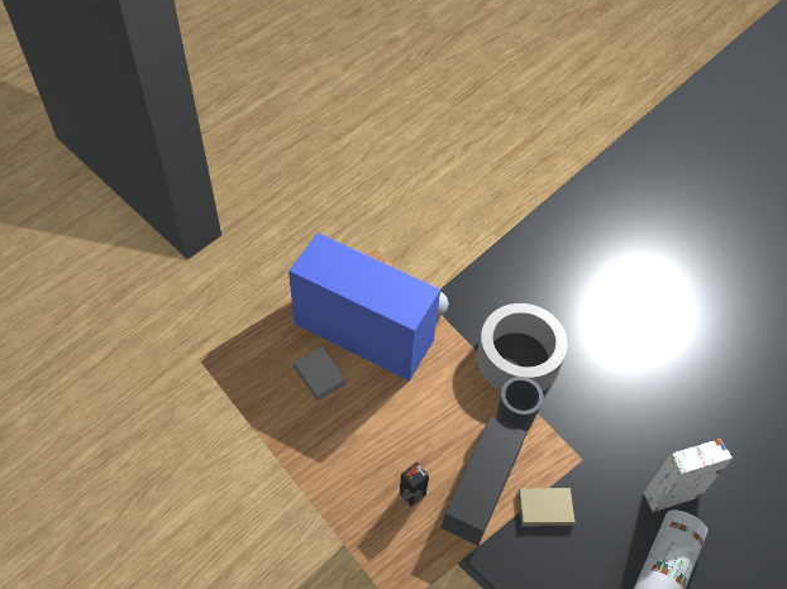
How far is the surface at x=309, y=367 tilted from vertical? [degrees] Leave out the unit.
89
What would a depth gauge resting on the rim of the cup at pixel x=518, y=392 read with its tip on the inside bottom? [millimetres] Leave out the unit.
57
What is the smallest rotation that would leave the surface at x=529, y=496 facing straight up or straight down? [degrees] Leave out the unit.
1
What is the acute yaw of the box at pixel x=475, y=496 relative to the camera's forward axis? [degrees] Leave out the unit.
23
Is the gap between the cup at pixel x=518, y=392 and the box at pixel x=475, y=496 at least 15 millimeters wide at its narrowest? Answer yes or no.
no
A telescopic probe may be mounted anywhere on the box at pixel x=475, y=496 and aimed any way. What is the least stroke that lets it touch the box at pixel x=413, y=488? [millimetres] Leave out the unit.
31
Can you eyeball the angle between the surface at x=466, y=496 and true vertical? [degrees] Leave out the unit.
90
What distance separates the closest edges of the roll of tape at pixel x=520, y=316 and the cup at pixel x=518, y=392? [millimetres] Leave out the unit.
7
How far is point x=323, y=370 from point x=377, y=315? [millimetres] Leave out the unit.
118
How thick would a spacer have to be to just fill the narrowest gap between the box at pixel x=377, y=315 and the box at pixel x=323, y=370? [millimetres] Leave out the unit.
17
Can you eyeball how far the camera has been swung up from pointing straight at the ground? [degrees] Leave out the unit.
34
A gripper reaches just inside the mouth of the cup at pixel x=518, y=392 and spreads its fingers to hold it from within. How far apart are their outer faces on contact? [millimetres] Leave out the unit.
39
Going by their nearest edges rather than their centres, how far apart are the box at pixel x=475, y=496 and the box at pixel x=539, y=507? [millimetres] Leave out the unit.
16
